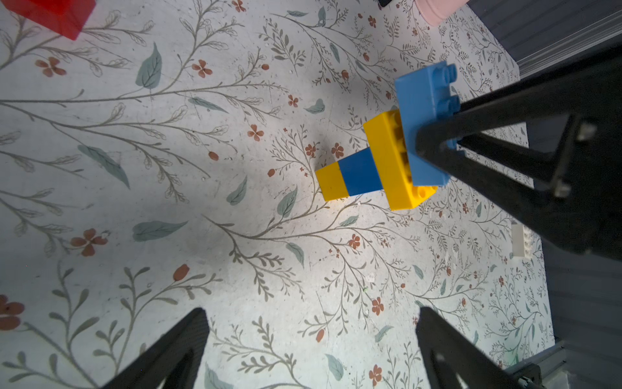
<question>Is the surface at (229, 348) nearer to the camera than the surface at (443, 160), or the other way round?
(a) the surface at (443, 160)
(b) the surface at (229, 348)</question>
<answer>a</answer>
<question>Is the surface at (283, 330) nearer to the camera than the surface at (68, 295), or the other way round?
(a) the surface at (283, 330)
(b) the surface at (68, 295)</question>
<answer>b</answer>
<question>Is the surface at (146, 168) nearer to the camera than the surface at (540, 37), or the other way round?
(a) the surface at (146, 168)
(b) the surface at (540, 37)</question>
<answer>a</answer>
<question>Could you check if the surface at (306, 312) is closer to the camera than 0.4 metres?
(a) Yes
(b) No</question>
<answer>a</answer>
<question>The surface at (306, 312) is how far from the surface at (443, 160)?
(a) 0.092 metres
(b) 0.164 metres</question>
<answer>b</answer>
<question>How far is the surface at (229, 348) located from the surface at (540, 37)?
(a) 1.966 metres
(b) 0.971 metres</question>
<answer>b</answer>
